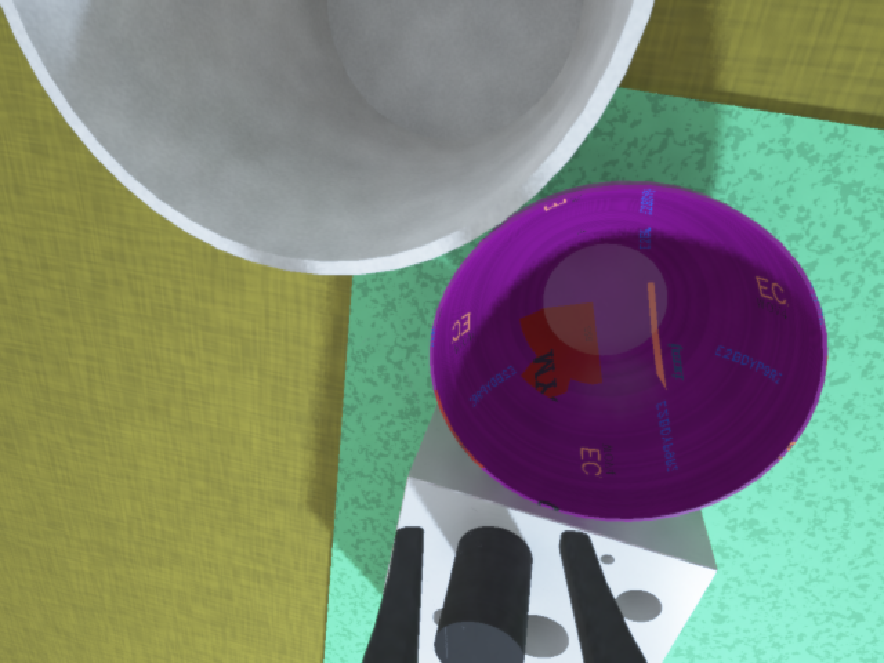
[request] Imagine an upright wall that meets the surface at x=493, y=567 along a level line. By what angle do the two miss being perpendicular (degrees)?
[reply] 90 deg
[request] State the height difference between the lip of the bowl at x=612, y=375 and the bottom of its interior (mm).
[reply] 56 millimeters
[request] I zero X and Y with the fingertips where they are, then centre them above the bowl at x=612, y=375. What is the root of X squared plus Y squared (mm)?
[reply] 27 millimeters
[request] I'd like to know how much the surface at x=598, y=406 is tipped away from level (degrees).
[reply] 49 deg
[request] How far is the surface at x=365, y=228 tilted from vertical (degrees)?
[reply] 3 deg
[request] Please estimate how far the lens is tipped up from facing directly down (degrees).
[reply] 28 deg
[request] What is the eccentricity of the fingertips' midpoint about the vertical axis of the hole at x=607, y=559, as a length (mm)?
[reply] 75 millimeters
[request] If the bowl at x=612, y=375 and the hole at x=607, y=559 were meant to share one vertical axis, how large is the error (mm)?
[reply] 74 millimeters
